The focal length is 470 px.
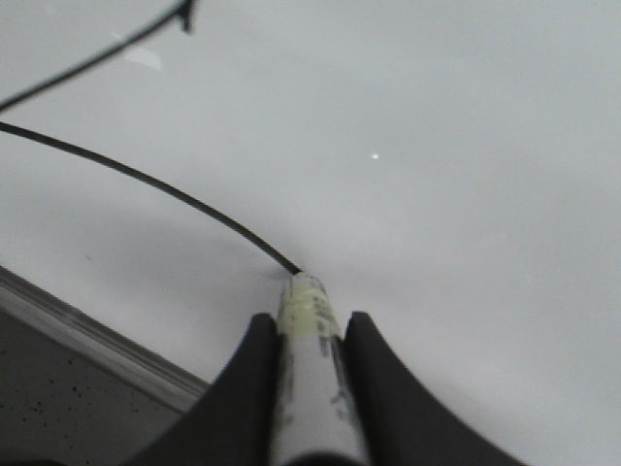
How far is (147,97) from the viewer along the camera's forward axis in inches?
6.64

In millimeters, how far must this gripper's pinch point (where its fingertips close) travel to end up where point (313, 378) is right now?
31

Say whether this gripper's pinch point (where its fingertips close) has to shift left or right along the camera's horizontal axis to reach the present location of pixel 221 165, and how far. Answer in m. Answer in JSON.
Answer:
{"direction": "left", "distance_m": 0.034}

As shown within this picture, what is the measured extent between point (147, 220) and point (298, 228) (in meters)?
0.059

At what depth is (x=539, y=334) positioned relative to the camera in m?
0.166

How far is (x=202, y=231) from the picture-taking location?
0.180 meters

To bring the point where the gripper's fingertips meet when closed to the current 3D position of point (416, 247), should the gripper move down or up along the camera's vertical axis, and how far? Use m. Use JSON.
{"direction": "up", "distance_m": 0.023}

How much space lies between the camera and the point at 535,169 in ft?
0.491

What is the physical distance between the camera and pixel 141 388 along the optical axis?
0.663 feet

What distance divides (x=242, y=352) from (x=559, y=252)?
0.113m

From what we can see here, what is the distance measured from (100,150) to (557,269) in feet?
0.546

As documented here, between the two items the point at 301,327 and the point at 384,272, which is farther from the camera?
the point at 384,272

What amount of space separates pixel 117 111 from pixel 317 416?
0.140m

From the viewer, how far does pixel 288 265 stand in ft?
0.579

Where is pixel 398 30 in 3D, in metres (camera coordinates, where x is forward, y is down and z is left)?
(0.146, -0.059, -0.026)

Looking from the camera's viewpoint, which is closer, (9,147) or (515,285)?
(515,285)

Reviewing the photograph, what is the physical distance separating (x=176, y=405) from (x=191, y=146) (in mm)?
109

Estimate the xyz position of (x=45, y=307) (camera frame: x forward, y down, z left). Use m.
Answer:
(0.203, 0.036, 0.114)

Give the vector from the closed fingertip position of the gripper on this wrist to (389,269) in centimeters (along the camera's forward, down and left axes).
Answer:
(5.2, -1.5, -2.6)

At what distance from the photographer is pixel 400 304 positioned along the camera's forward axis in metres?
0.173

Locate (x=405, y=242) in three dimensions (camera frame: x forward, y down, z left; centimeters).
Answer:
(16.5, 0.7, -3.2)

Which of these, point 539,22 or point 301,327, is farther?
point 539,22

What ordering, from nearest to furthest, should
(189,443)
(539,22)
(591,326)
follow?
(189,443)
(539,22)
(591,326)

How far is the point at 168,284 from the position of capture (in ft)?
0.620

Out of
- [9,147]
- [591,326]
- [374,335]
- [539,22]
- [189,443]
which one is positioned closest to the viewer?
[189,443]

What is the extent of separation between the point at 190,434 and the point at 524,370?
0.457ft

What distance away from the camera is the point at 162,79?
6.52 inches
